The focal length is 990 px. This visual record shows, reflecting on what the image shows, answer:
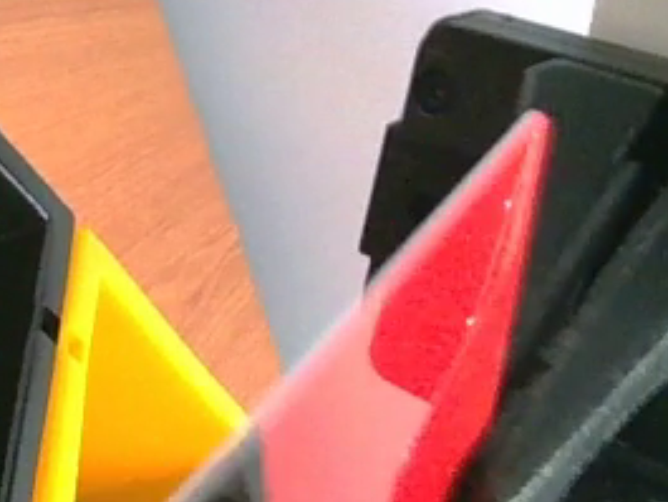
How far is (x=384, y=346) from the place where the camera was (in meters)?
0.068

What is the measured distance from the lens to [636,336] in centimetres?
11.4

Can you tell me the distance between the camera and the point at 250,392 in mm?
533

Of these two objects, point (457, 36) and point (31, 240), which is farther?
point (31, 240)

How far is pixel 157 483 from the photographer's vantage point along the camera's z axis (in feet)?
1.015

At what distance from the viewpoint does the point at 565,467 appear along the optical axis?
10.6cm

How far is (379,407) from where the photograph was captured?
0.233 feet

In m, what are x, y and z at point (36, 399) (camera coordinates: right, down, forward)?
(-0.061, 0.031, 0.196)

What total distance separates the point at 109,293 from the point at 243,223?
38.4 cm

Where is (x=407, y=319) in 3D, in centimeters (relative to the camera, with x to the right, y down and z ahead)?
(0.5, 0.5, 6.9)

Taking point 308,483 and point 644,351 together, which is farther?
point 644,351

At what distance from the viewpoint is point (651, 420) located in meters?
0.150

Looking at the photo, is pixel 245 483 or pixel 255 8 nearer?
pixel 245 483

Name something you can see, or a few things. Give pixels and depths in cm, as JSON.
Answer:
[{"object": "red card", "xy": [412, 397], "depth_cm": 7.6}]

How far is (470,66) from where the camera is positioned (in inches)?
6.57

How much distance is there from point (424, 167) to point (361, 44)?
0.423 meters

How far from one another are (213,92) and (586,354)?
20.39 inches

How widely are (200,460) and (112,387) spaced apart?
4.8 cm
